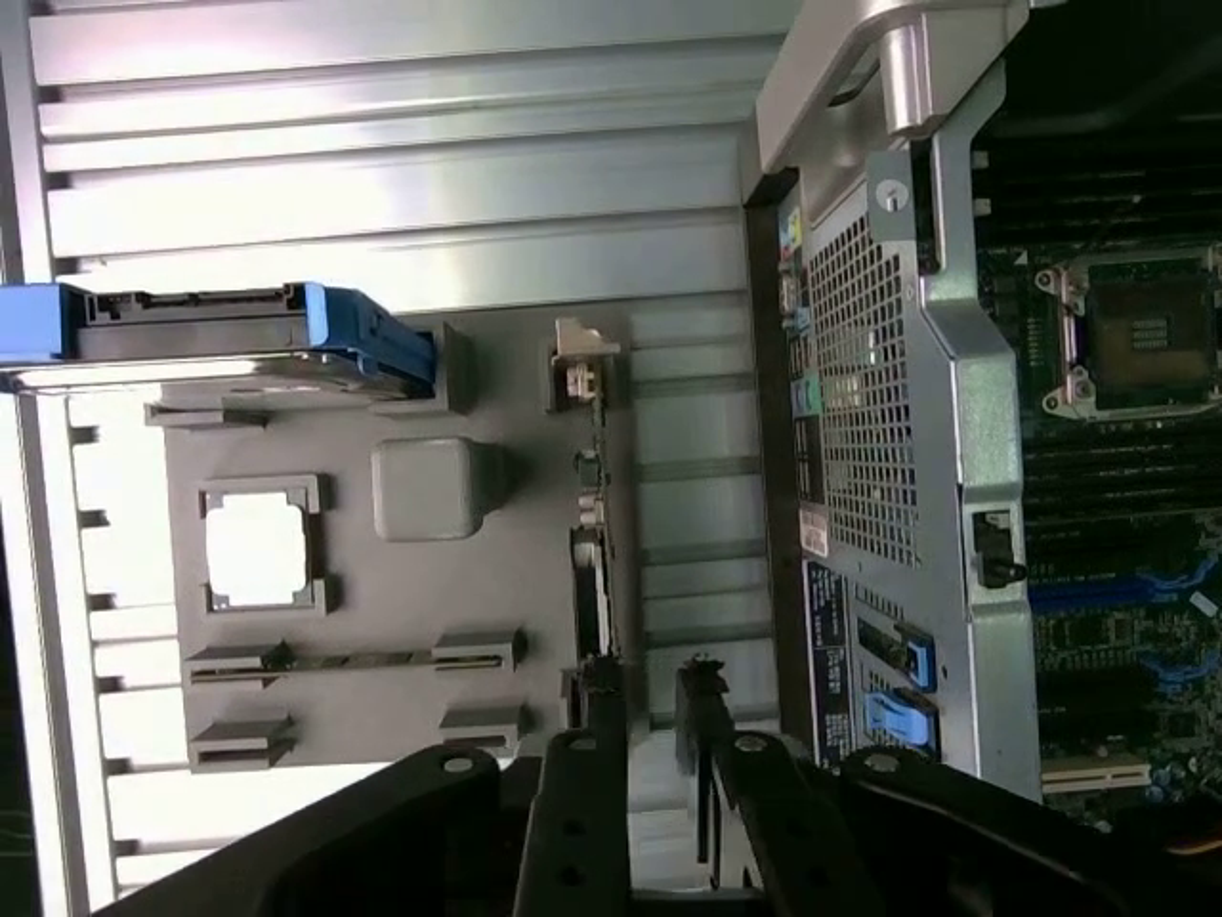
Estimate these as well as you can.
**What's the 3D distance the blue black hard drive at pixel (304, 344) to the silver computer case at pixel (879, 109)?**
22.3 cm.

